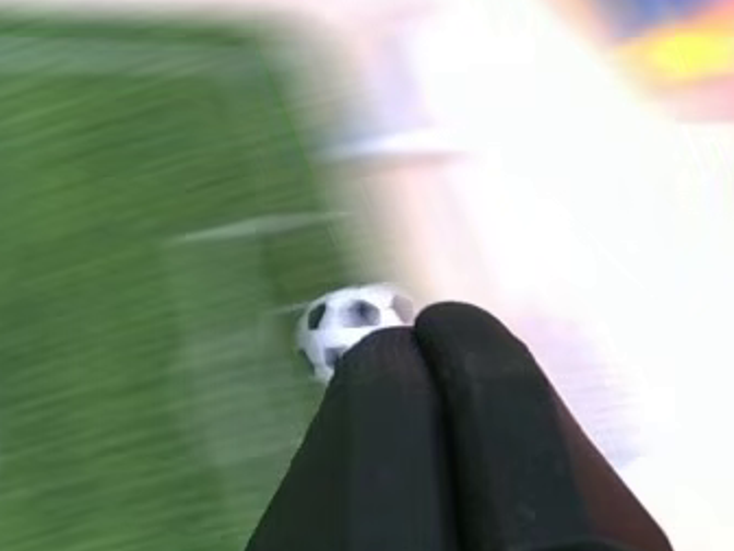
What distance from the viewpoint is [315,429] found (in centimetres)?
7.4

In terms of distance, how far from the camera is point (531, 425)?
0.225ft

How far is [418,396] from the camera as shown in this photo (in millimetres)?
75

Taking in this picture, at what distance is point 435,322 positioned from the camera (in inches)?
3.35

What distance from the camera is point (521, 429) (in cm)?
6.8

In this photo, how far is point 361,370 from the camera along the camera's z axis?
0.08 metres

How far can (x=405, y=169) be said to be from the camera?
24.3 cm
